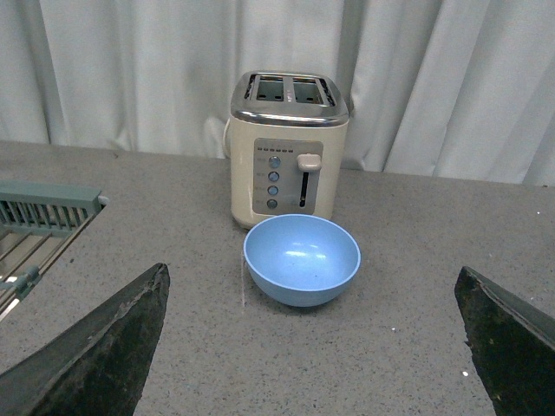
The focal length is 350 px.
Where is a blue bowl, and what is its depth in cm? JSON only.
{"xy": [303, 259], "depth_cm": 46.0}
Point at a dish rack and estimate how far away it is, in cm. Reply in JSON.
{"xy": [43, 217], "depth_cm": 58.8}
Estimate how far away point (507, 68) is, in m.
0.582
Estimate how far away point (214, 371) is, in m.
0.328
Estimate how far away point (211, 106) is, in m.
0.671
